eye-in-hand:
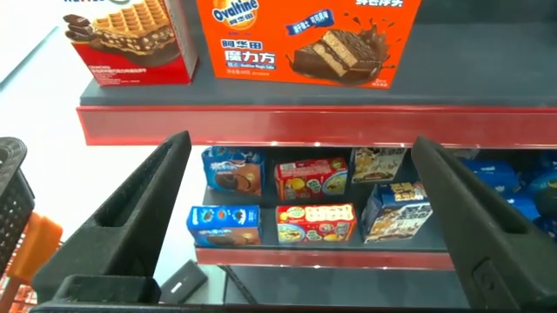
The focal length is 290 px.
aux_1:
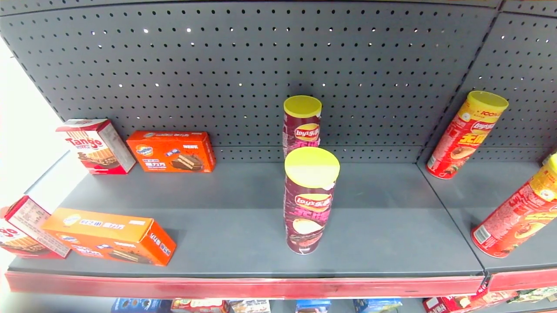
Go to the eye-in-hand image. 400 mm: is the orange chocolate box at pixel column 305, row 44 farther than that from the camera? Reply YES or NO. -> NO.
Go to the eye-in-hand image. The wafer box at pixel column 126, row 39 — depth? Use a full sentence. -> The distance from the camera to the wafer box at pixel column 126, row 39 is 223 mm.
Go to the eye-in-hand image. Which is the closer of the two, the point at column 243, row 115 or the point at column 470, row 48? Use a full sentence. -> Between the point at column 243, row 115 and the point at column 470, row 48, the one closer to the camera is the point at column 243, row 115.
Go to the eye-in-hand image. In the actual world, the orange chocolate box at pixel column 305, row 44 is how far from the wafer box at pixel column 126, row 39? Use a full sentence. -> The vector from the orange chocolate box at pixel column 305, row 44 to the wafer box at pixel column 126, row 39 has a length of 139 mm.
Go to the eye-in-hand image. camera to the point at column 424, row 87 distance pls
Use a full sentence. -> The point at column 424, row 87 sits 257 mm from the camera.
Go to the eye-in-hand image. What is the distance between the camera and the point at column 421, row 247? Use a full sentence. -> Along the camera's viewing axis, the point at column 421, row 247 is 549 mm out.
